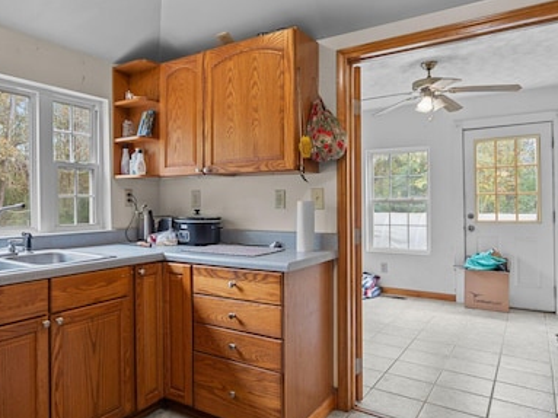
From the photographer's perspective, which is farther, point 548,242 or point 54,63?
point 548,242

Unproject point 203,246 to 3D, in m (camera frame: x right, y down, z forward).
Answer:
(-0.48, 0.24, 2.66)

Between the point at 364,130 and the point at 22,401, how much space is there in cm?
501

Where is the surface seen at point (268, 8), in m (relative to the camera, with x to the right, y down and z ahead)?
(-0.07, -1.15, 2.47)

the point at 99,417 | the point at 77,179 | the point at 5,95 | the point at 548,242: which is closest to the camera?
the point at 99,417

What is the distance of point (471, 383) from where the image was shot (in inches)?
119

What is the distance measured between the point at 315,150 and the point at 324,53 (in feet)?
2.05

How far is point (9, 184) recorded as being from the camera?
7.73ft

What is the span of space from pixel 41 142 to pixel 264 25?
5.09 ft

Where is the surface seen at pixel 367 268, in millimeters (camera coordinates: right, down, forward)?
(1083, 756, 5737)

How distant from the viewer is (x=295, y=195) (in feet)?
8.88

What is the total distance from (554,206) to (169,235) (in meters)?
4.09

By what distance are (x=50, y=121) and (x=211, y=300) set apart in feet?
5.07

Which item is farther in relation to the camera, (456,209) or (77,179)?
(456,209)

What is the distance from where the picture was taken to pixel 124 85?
2.96 metres

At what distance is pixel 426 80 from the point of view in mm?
3628

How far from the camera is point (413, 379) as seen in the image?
3.05 metres

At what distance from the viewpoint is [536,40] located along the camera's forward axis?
11.3 feet

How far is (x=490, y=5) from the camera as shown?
7.22 ft

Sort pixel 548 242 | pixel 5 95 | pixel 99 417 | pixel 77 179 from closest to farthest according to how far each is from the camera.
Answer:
1. pixel 99 417
2. pixel 5 95
3. pixel 77 179
4. pixel 548 242

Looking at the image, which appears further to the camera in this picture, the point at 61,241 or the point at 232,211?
the point at 232,211

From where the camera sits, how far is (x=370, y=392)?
281cm

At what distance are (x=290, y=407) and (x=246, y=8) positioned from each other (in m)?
2.16
